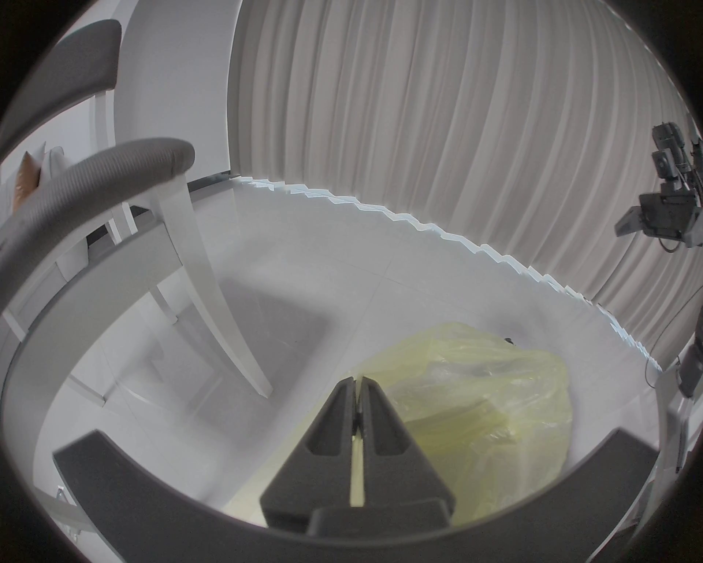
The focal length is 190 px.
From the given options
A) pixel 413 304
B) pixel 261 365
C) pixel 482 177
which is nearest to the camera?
pixel 261 365

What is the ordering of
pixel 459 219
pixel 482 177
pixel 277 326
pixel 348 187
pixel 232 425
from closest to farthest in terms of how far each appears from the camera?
pixel 232 425, pixel 277 326, pixel 482 177, pixel 459 219, pixel 348 187

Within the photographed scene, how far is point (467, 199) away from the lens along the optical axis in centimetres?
96.6

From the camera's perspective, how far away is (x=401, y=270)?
0.767 meters

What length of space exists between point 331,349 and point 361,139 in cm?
126.2

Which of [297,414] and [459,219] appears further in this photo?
[459,219]

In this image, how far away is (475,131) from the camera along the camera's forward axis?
0.745 meters

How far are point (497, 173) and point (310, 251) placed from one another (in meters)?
1.111

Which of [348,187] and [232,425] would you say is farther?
[348,187]

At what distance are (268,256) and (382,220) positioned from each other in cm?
74.0

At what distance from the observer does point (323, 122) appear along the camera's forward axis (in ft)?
3.464

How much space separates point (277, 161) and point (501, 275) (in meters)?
1.782

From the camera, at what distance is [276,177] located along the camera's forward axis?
1.405 m

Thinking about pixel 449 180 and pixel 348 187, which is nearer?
pixel 449 180

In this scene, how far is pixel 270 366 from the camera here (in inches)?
16.00

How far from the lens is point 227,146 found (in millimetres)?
1359

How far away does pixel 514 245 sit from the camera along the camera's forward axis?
960 millimetres

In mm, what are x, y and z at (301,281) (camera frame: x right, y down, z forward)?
(-174, -4, 639)

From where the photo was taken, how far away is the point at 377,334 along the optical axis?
523 mm

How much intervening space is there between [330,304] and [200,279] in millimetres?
450

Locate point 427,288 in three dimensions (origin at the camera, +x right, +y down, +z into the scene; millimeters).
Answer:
(294, 24, 708)

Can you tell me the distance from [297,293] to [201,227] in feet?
2.481

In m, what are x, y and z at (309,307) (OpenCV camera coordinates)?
(-0.127, 0.074, 0.560)
